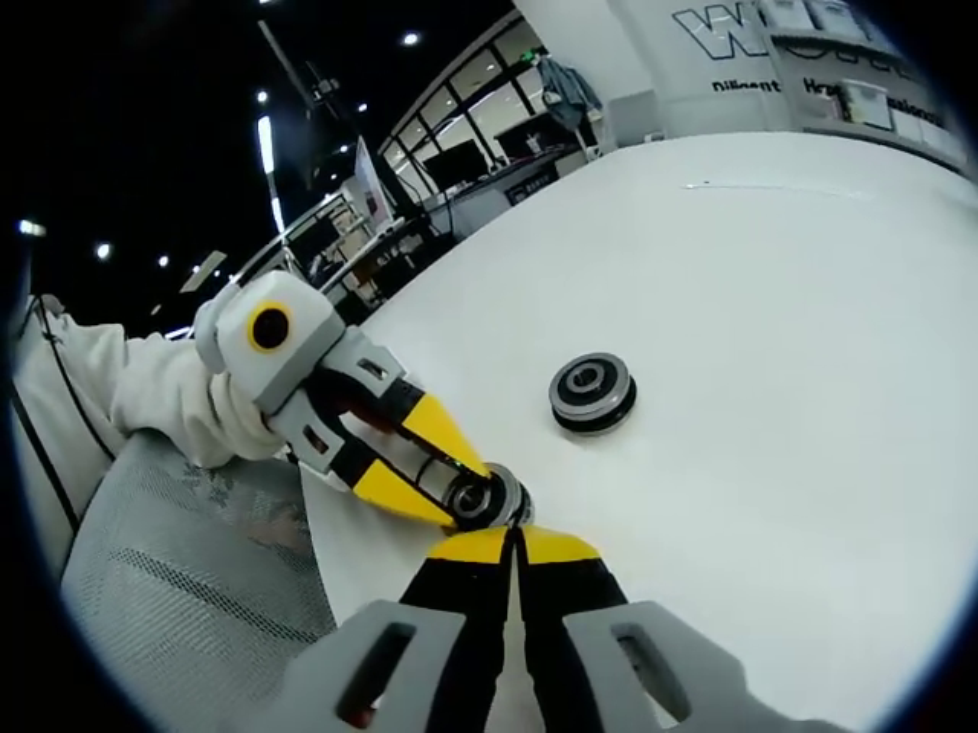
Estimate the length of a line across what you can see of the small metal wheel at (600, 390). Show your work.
Physical size ≈ 4.1 cm
Opposite edges: (553, 414), (629, 376)
Size in the image = √((629 - 553)² + (414 - 376)²) = 85 px
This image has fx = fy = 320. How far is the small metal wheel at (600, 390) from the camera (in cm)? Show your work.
Depth = focal length · physical size / size in the image = 320 · 4.1 / 85 = 15.4 cm
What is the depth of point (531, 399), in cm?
19.3
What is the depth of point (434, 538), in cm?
15.0
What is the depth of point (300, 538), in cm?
22.0
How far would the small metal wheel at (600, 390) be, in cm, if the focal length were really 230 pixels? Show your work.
Depth = focal length · physical size / size in the image = 230 · 4.1 / 85 = 11.1 cm
